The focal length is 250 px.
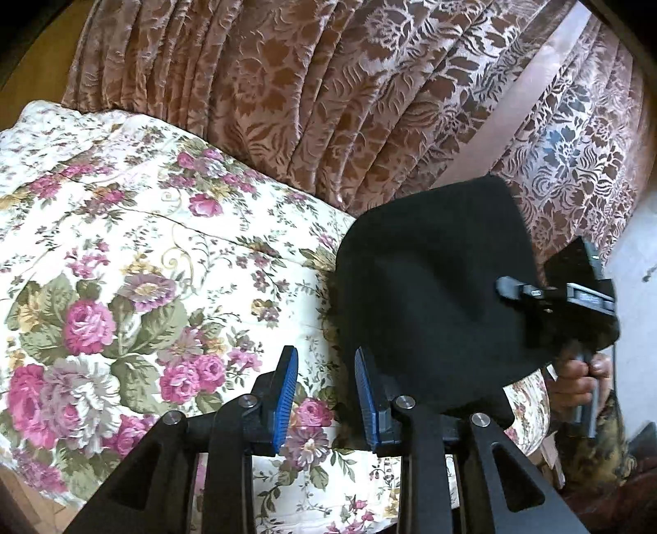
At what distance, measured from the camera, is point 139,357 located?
0.511 feet

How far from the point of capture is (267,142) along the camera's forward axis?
0.466m

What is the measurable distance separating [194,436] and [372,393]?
0.064 metres

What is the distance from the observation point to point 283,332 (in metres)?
0.257

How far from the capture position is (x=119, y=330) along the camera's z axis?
157mm

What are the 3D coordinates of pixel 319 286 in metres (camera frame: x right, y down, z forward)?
(-0.009, 0.000, 0.341)

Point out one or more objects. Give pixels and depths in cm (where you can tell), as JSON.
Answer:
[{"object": "plain pink strip", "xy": [529, 90]}, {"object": "floral quilt", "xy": [122, 263], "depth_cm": 20.1}]

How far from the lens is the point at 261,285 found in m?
0.287

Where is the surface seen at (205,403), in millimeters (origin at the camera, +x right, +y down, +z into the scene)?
(-95, 92, 165)

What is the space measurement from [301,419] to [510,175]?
2.445 ft

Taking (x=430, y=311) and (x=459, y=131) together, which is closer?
(x=430, y=311)

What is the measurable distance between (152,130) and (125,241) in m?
0.321

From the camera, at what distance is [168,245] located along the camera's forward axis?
25.1cm

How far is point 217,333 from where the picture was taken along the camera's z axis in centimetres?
21.5

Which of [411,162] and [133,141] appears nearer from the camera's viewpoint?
[133,141]

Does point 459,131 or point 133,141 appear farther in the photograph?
point 459,131

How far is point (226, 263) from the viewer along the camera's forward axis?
0.281 metres

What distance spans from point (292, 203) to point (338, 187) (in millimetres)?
164
